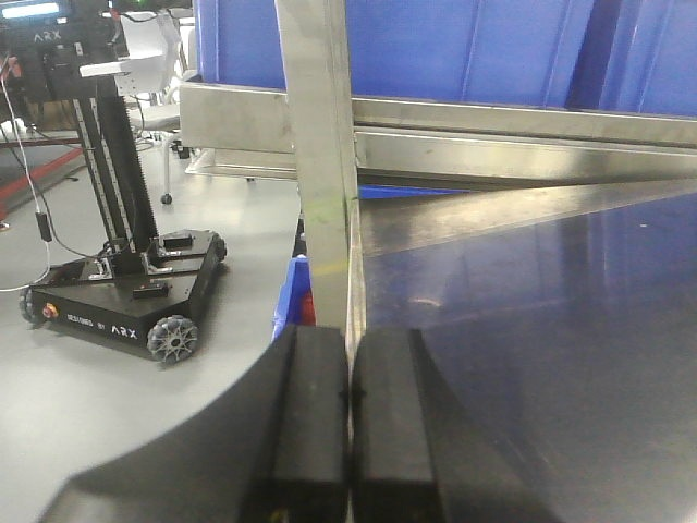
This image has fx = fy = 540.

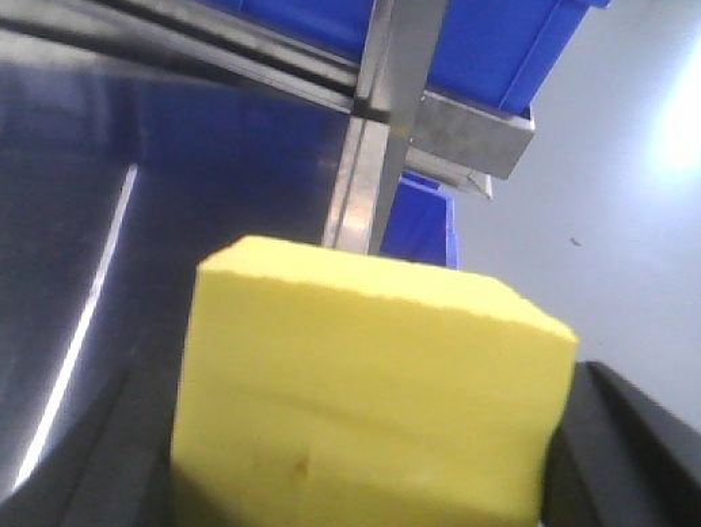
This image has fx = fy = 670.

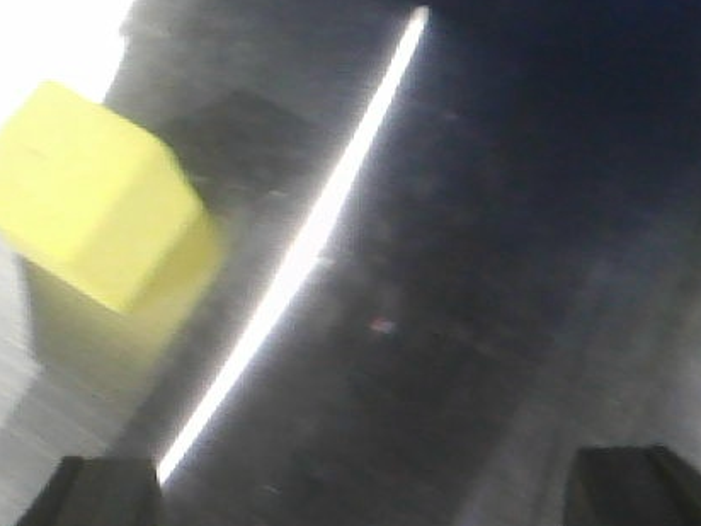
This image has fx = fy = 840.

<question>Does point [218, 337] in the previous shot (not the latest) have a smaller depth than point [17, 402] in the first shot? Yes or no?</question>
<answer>yes</answer>
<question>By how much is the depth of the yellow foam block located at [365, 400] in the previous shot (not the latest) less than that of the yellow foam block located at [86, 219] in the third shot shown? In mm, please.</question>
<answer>223 mm</answer>
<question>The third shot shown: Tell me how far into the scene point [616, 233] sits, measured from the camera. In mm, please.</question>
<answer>~371 mm</answer>
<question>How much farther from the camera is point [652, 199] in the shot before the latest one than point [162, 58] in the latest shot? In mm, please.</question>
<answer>2198 mm</answer>
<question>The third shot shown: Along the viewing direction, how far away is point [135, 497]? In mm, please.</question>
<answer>~99 mm</answer>
